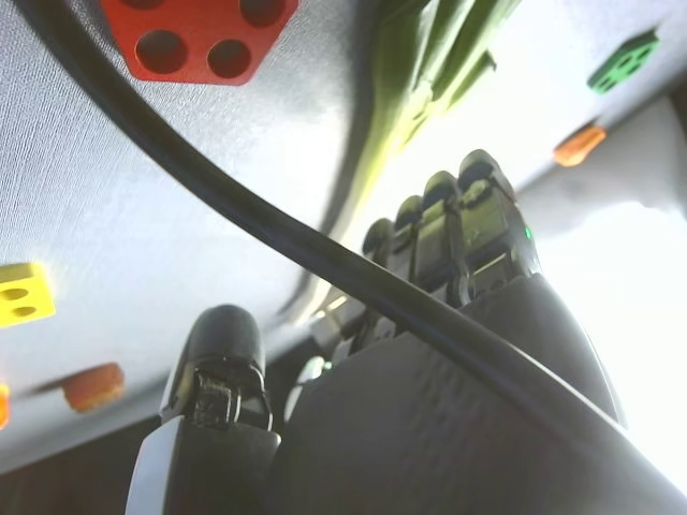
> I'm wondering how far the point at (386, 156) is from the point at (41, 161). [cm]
13.9cm
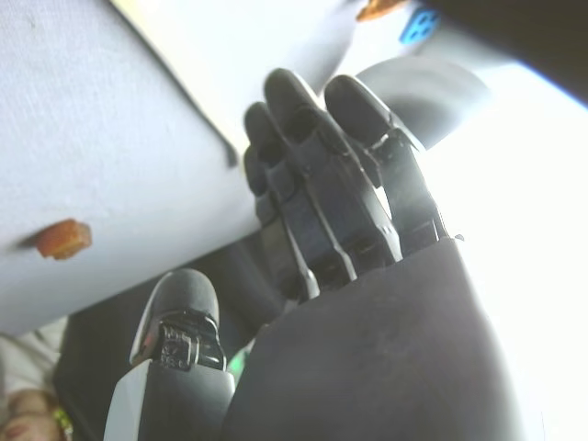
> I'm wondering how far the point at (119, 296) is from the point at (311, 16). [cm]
72.4cm
